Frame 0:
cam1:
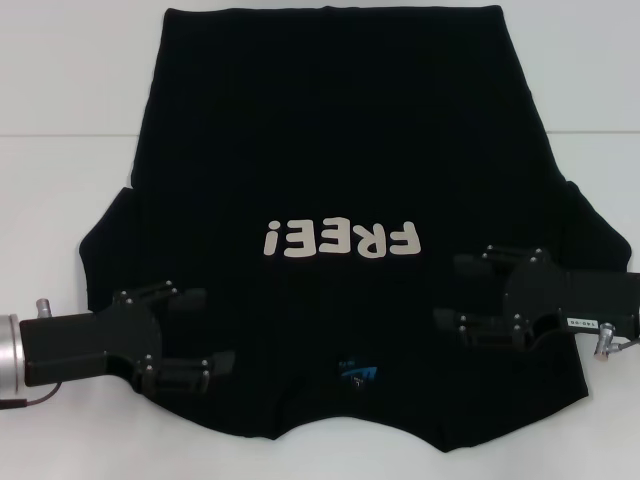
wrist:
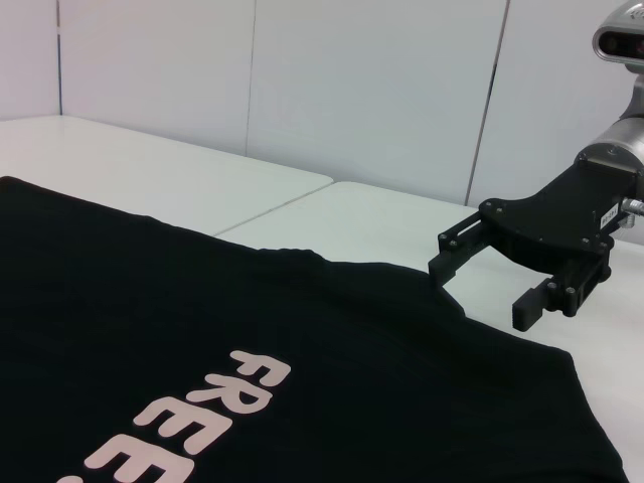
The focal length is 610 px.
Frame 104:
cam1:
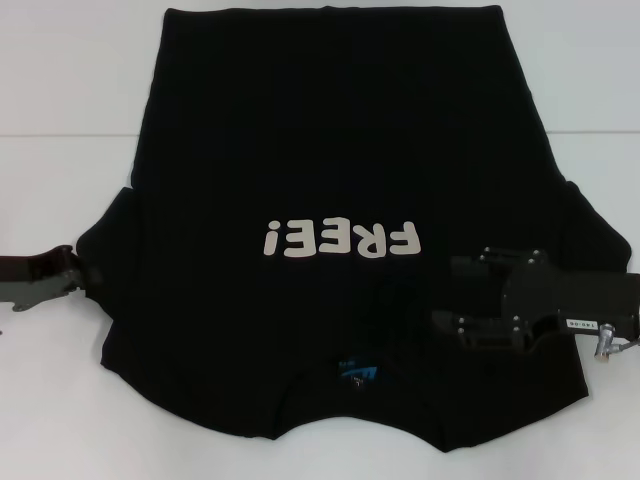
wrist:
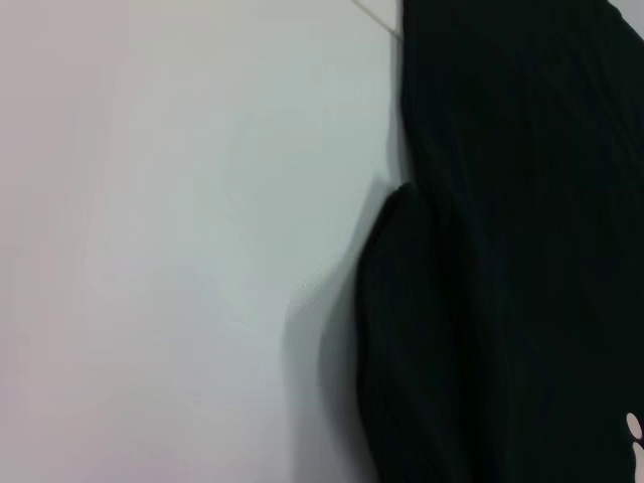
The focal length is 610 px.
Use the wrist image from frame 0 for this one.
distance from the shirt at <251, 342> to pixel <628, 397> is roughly 27.2 centimeters
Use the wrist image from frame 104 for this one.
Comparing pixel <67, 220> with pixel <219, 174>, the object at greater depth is pixel <219, 174>.
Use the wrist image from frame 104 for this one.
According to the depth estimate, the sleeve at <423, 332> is 24.1 centimeters from the camera.
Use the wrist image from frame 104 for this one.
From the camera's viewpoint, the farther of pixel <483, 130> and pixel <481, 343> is pixel <483, 130>.
